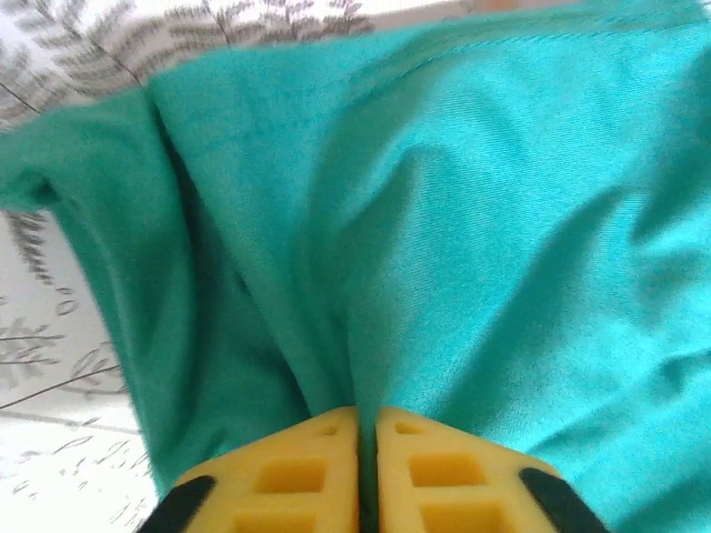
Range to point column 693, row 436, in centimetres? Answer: 15.4
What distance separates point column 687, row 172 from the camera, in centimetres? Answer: 14.9
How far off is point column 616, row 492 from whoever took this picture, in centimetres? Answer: 15.0
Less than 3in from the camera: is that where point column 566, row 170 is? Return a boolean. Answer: False
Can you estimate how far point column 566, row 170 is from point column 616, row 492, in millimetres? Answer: 113
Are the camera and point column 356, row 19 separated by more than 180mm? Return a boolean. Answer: False
